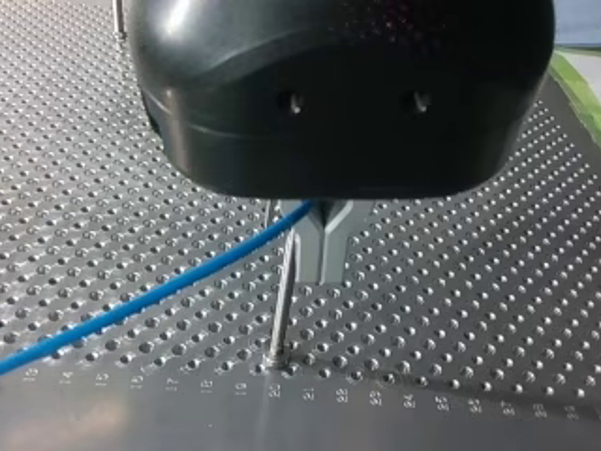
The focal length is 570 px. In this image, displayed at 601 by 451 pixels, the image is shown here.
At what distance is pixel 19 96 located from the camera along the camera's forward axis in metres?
0.561

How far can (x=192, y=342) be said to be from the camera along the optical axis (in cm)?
35.0

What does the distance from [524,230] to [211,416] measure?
0.314 meters

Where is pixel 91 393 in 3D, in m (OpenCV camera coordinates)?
(-0.117, 0.094, 0.313)

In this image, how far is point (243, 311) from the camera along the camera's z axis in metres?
0.376

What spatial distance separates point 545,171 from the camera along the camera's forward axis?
1.874 ft

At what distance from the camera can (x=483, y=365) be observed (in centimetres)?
36.8

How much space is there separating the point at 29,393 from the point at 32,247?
0.125m

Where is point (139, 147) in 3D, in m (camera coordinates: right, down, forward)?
(-0.146, -0.071, 0.516)

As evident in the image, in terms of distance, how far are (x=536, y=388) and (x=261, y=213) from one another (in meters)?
0.234

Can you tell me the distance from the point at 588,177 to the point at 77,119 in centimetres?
49.7

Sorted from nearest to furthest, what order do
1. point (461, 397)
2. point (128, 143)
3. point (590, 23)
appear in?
point (461, 397) → point (128, 143) → point (590, 23)

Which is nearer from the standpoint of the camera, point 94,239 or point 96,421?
point 96,421

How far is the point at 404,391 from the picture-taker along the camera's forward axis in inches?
13.52

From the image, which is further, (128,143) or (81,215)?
(128,143)

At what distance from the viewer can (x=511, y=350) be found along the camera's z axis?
1.249 ft

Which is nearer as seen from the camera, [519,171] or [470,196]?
[470,196]

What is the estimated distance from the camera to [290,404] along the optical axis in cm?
32.5

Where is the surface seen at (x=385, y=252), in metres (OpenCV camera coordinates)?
(0.066, 0.021, 0.443)

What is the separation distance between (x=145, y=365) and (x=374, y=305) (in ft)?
0.526

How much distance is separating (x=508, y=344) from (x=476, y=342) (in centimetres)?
2.2

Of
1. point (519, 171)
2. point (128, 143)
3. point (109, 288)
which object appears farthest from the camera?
point (519, 171)

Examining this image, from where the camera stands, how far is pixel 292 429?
313 millimetres
